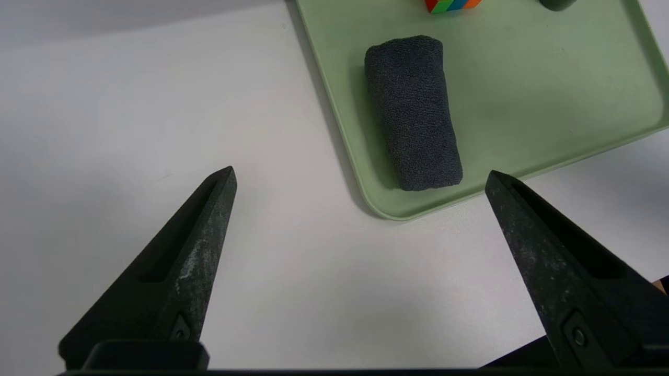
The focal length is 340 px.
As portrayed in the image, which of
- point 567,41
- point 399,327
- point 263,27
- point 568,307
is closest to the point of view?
point 568,307

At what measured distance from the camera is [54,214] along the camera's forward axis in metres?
0.247

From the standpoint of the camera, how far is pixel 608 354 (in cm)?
6.8

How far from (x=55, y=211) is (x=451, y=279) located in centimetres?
32.1

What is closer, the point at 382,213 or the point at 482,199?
the point at 382,213

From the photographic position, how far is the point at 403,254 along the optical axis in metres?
0.293

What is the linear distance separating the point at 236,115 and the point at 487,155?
23.3 cm

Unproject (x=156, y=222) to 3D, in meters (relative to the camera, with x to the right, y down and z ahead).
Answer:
(-0.138, 0.025, 0.259)

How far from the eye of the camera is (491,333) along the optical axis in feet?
0.972

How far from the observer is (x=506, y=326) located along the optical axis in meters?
0.300

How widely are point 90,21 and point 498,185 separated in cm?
33.2

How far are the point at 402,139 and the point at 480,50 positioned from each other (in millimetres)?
156

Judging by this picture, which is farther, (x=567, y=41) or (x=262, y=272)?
(x=567, y=41)

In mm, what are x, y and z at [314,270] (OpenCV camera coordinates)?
(-16, 66, 276)

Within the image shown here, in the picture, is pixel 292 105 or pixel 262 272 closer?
pixel 262 272

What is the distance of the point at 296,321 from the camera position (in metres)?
0.267

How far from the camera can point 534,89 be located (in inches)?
13.52

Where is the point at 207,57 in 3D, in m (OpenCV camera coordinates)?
(-0.109, -0.114, 0.288)

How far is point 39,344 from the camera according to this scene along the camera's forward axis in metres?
0.233

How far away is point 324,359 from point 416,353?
3.07 inches

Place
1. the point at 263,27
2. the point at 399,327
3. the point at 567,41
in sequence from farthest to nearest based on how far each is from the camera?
the point at 567,41
the point at 263,27
the point at 399,327

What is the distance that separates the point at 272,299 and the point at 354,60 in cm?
22.2

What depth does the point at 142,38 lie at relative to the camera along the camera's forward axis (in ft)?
0.918
